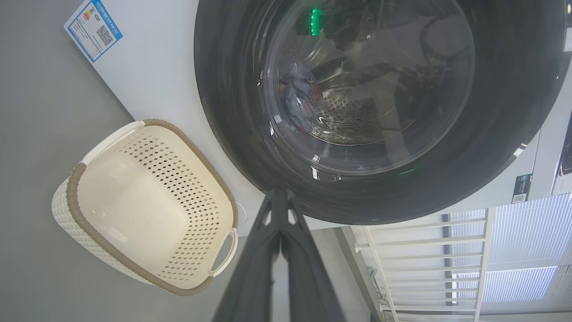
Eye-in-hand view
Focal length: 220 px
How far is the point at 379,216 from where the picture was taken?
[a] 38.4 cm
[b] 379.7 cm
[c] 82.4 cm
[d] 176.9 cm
a

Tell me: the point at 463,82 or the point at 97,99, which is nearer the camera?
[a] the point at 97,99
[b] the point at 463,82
b

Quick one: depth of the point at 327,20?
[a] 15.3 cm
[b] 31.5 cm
b

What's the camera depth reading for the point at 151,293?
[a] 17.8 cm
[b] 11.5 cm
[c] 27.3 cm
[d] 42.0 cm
d

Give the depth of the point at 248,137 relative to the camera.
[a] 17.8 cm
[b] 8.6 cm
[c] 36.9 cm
c

